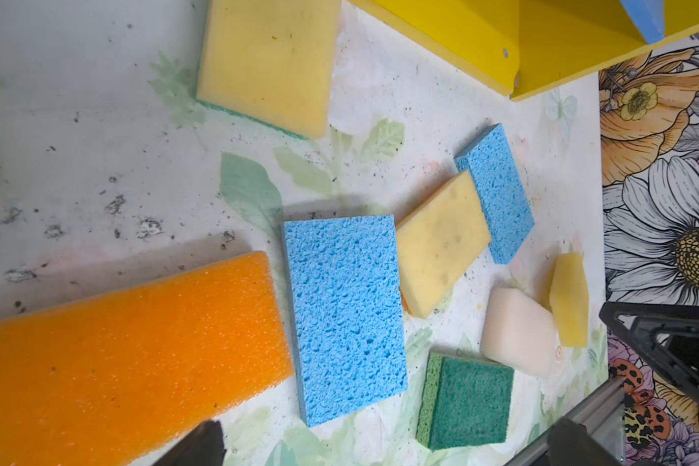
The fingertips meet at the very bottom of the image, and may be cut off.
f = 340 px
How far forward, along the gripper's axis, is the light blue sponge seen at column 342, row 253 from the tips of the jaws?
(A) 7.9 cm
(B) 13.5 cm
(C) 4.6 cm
(B) 13.5 cm
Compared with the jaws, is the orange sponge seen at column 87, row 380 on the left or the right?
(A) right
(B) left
(B) left
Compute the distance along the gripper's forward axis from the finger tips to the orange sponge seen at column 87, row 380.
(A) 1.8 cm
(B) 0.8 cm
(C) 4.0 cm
(C) 4.0 cm
